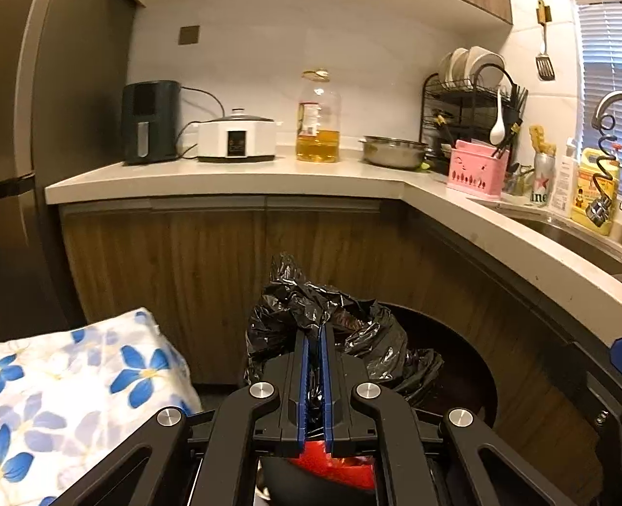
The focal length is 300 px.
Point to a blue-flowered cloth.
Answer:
[40, 399]

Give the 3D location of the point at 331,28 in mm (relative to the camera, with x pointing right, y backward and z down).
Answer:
(84, -1002, -958)

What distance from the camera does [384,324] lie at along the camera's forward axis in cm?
13.8

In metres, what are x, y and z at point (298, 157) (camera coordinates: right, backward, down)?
(-0.045, -1.025, -0.341)

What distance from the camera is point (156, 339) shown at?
35.9 centimetres

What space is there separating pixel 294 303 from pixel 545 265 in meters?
0.34

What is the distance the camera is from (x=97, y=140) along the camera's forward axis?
81.0 centimetres

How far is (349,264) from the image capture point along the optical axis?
804 mm

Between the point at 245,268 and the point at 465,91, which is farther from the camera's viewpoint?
the point at 465,91

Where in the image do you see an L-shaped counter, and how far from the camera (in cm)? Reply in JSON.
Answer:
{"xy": [231, 179], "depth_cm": 65.8}

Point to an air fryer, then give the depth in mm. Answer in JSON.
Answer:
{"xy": [150, 122], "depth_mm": 829}

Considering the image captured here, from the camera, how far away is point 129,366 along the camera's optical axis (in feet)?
0.97

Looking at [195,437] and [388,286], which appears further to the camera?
[388,286]

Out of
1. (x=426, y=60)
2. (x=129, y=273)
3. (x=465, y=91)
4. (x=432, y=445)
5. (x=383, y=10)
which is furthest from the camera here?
(x=426, y=60)

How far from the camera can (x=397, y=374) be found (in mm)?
120

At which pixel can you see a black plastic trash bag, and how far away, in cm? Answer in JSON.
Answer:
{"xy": [319, 320], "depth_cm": 12.5}

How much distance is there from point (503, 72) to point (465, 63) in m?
0.16

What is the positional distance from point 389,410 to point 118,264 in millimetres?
839

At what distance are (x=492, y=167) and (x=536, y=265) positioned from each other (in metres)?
0.41

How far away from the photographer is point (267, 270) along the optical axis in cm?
77.4

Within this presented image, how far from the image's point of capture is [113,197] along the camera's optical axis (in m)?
0.62
